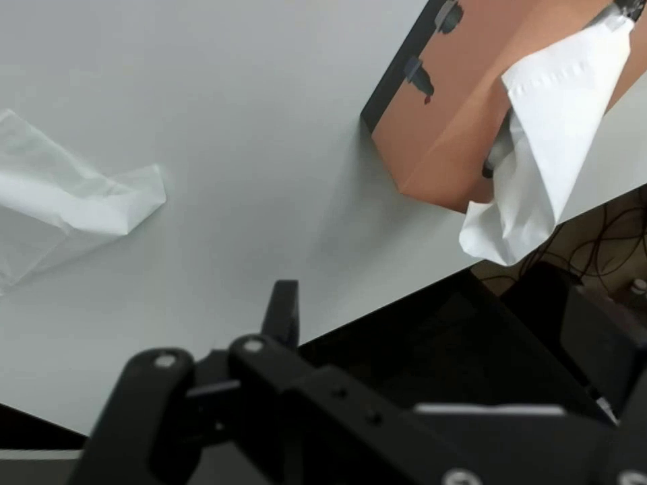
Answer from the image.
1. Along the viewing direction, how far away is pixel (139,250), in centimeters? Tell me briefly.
Close to 52.8 cm.
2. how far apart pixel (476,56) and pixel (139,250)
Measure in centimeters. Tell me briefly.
About 38.0 cm apart.
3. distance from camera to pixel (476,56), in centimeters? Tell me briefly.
About 33.2 cm from the camera.
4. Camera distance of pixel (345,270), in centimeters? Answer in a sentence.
It's 61.8 cm away.
